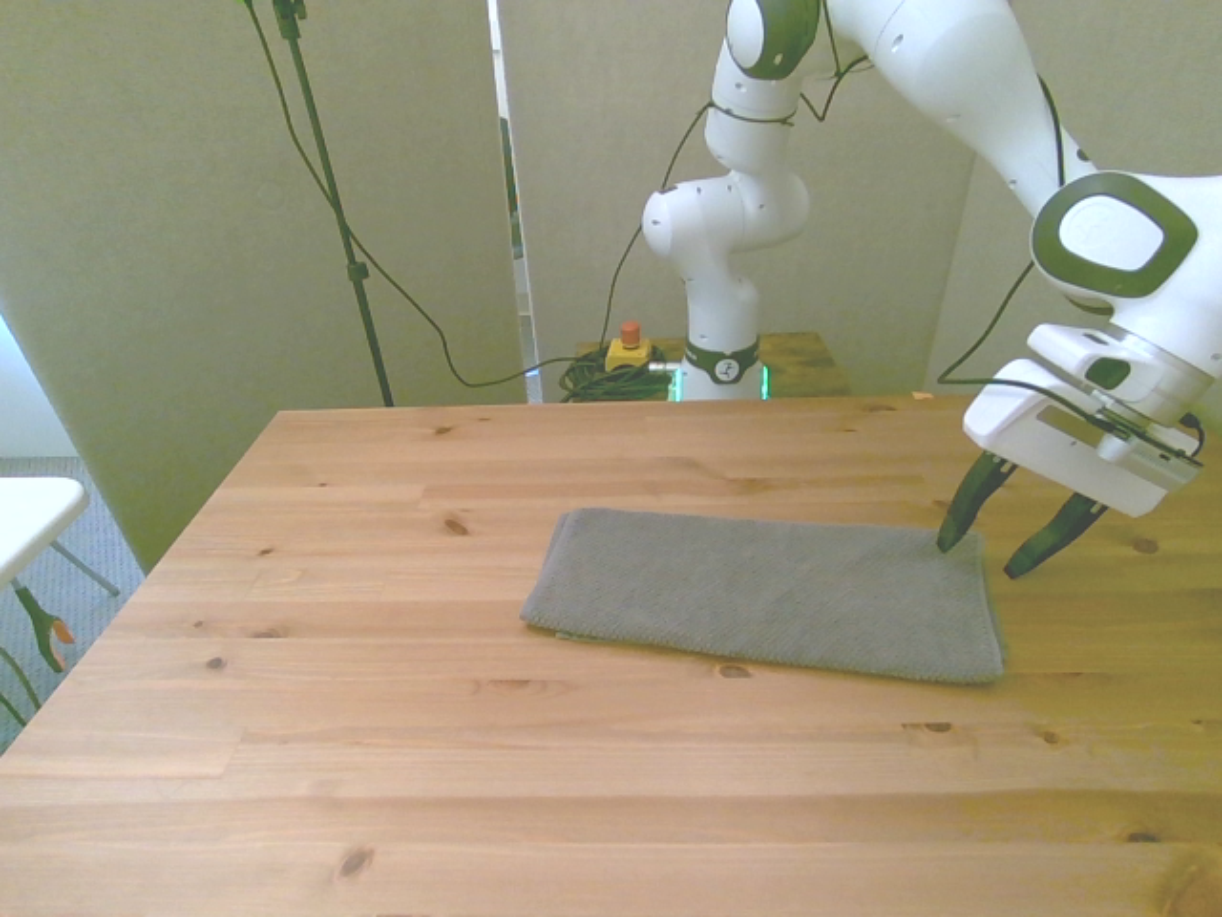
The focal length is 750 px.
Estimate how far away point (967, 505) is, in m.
0.64
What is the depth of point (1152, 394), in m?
0.56
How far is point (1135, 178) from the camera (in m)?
0.57
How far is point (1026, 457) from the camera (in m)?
0.61
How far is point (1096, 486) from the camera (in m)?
0.63
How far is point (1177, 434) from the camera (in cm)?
61.4
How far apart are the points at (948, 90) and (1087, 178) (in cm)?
15.4
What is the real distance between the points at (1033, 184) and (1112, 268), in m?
0.18
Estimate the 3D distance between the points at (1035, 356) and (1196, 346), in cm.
10.2
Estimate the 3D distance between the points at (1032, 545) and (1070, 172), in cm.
34.2
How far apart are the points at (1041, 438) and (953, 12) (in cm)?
36.5
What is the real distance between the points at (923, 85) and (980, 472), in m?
0.35
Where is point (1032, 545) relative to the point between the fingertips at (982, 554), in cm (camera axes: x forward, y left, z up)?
0.4, -4.7, 0.8
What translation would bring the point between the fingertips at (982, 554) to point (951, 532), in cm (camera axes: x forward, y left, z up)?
-2.3, 3.8, 2.3
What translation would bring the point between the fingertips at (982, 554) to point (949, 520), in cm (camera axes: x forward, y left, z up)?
-1.8, 3.7, 3.2
